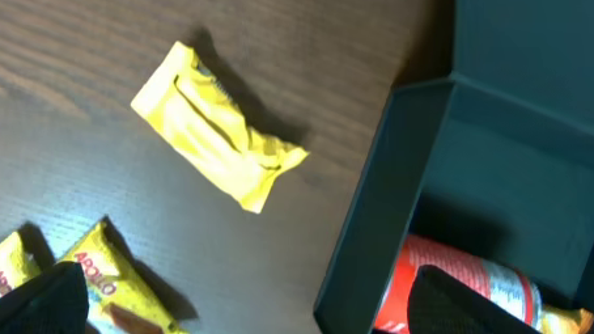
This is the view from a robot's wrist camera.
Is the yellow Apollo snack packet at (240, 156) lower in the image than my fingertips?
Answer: no
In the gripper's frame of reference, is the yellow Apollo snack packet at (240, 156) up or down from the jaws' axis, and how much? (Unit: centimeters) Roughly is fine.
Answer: down 6 cm
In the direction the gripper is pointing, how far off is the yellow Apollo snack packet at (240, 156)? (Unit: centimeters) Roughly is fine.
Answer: about 17 cm
